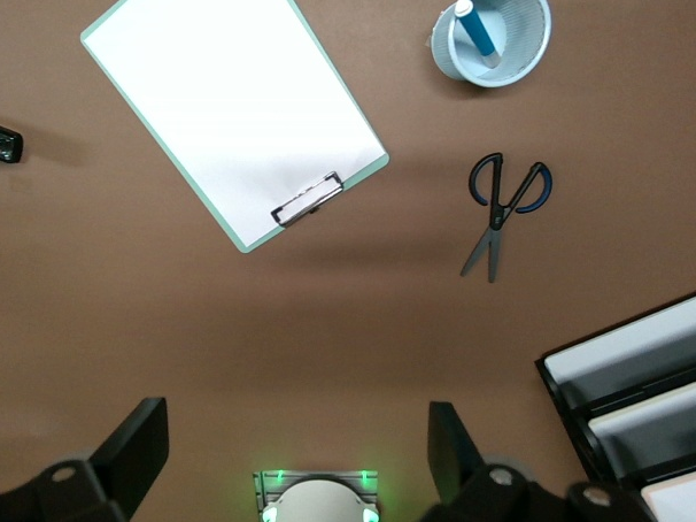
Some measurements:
Projected onto the approach axis, the distance from the fingertips to the blue marker comes to 9.2 inches.
The lateral shift required before the jaws line up with the clipboard at pixel x=215, y=58 is 4.6 inches to the left.
In the plane perpendicular to the gripper's axis, the tool must move to align with the blue marker by 4.9 inches to the right and 9.2 inches up.
